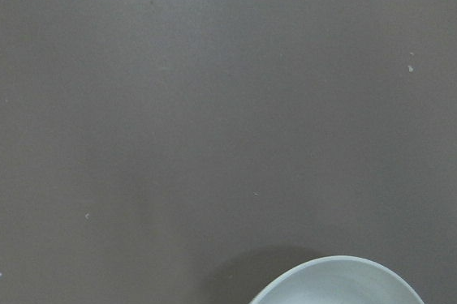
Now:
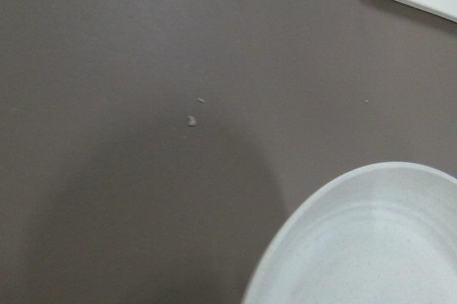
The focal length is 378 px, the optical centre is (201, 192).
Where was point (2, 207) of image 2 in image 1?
[333, 137]
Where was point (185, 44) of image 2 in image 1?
[395, 16]
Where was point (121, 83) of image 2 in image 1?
[369, 50]
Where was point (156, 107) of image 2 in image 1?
[389, 62]
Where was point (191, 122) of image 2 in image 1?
[410, 67]
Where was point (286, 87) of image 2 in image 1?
out of view
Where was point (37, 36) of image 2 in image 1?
[325, 32]
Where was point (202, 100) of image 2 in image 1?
[413, 52]
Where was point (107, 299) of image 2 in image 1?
[392, 189]
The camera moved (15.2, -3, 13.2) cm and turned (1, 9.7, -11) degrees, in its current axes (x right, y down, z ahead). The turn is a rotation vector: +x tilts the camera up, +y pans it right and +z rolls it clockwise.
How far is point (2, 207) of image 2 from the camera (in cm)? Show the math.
Match in image 1: (333, 137)
Lens distortion: small
Corrected for the turn = (333, 137) rotated by (-1, -9.7, 11) degrees = (272, 165)
Parallax in x = 272 - 2 = 270 px
Pixels from centre = 272 - 201 = 71 px
Depth = (focal length * move right - pixels from centre * move ahead) / parallax = (378 * 15.2 - 71 * 13.2) / 270 = (5745.6 - 937.2) / 270 = 4808.4 / 270 = 17.8 cm
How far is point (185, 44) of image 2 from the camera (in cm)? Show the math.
Match in image 1: (395, 16)
Lens distortion: small
Corrected for the turn = (395, 16) rotated by (-1, -9.7, 11) degrees = (345, 68)
Parallax in x = 345 - 185 = 160 px
Pixels from centre = 345 - 201 = 144 px
Depth = (focal length * move right - pixels from centre * move ahead) / parallax = (378 * 15.2 - 144 * 13.2) / 160 = (5745.6 - 1900.8) / 160 = 3844.8 / 160 = 24.0 cm
